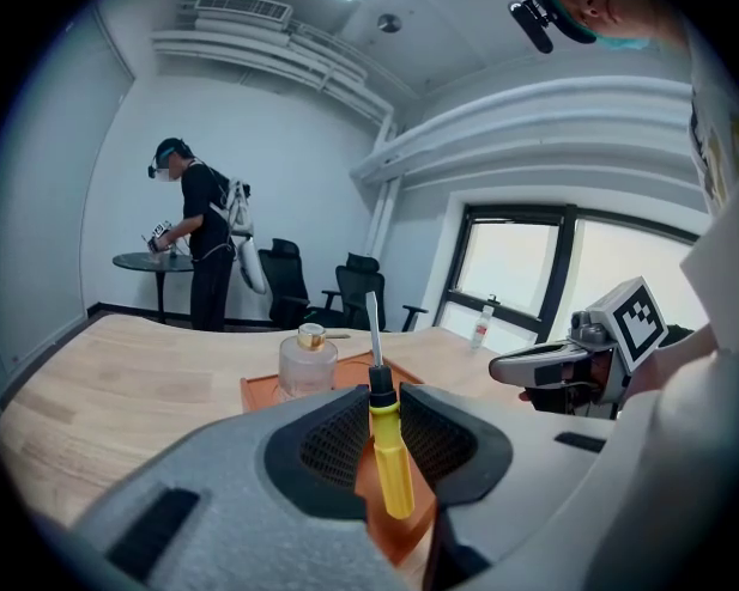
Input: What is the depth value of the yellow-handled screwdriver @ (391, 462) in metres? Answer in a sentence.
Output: The yellow-handled screwdriver @ (391, 462) sits 0.09 metres from the camera.
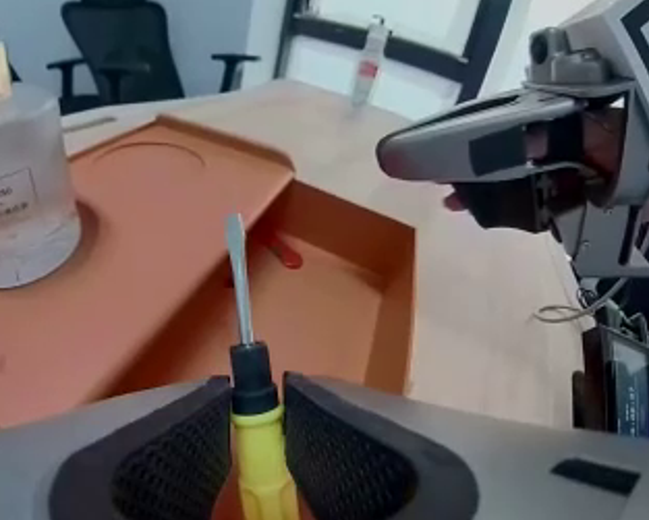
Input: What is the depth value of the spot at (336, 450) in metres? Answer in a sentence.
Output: The spot at (336, 450) sits 0.08 metres from the camera.
